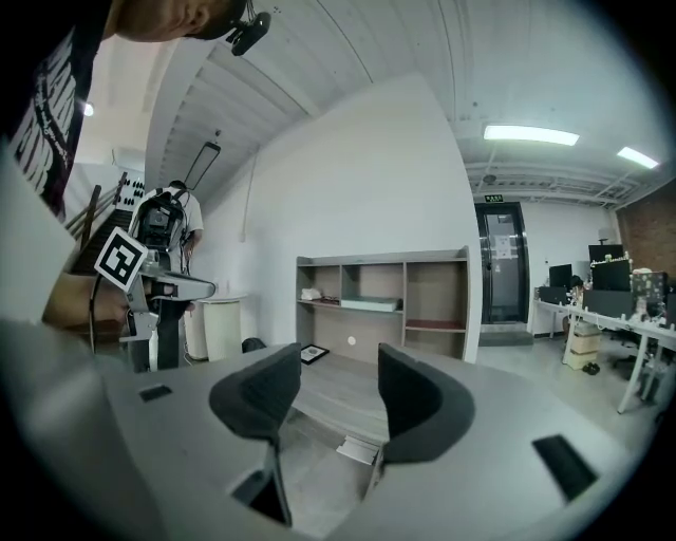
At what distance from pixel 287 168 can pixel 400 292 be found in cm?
137.7

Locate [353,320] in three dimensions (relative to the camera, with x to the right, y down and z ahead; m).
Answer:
(0.081, 0.296, 0.872)

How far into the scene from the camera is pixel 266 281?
1281mm

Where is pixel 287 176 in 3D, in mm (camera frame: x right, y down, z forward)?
(-449, -804, 1253)

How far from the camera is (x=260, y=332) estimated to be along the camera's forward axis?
1.303m

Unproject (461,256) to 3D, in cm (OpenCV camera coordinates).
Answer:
(51.8, -5.2, 57.8)

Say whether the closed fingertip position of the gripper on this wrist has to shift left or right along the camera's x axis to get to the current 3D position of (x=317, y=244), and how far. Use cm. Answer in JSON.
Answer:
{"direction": "left", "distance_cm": 13.4}

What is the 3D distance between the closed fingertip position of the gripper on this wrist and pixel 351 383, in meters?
0.694

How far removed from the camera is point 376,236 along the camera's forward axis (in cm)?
82.8

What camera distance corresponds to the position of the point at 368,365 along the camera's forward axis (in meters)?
0.777

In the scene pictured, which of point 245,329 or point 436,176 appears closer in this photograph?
point 436,176

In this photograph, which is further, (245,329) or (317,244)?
(245,329)

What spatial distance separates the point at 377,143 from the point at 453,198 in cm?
59.2

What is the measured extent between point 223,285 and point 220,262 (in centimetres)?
34.6

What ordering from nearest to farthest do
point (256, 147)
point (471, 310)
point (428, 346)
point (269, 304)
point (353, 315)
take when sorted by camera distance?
point (471, 310)
point (428, 346)
point (353, 315)
point (269, 304)
point (256, 147)

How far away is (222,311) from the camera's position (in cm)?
96.2

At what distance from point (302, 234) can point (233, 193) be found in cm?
161.2

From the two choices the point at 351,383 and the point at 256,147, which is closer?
the point at 351,383

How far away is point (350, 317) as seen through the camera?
881mm

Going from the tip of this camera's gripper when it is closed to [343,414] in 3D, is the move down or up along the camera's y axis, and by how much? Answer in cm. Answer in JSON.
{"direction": "down", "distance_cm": 45.2}

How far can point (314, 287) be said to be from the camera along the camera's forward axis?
1.020 metres

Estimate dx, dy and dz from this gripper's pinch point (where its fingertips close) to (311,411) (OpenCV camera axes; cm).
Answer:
(-9.2, 45.7, 34.3)

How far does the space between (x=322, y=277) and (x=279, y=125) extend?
180.9 cm

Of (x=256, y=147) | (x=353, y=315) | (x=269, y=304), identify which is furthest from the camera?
(x=256, y=147)

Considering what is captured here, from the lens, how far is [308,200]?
3.592 ft

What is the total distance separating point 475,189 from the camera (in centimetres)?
207.6

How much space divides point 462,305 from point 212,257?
2894 mm
